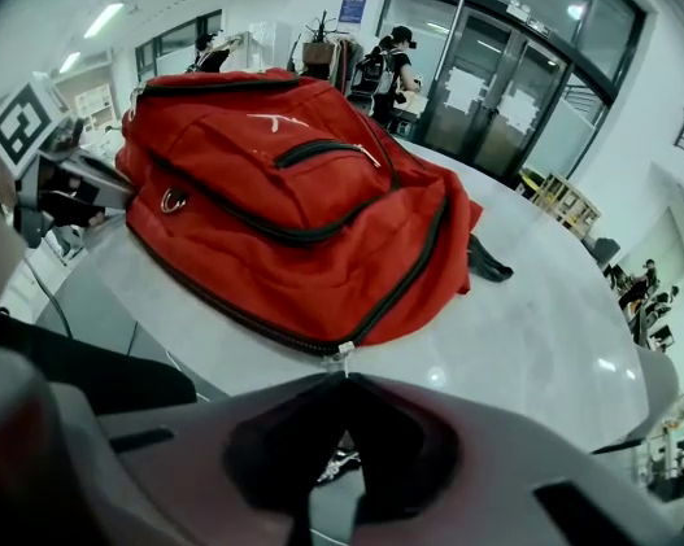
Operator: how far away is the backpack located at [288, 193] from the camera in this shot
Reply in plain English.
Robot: The distance from the camera to the backpack located at [288, 193] is 5.4 inches.
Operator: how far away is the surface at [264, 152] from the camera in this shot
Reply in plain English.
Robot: The distance from the camera to the surface at [264, 152] is 5.3 inches.
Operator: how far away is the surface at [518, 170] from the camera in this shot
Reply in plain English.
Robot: The distance from the camera to the surface at [518, 170] is 87.8 inches.
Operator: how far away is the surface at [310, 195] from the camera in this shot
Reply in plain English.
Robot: The distance from the camera to the surface at [310, 195] is 5.7 inches.
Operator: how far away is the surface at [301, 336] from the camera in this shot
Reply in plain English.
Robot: The distance from the camera to the surface at [301, 336] is 4.5 inches.
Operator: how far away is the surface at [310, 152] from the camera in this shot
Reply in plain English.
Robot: The distance from the camera to the surface at [310, 152] is 6.0 inches.
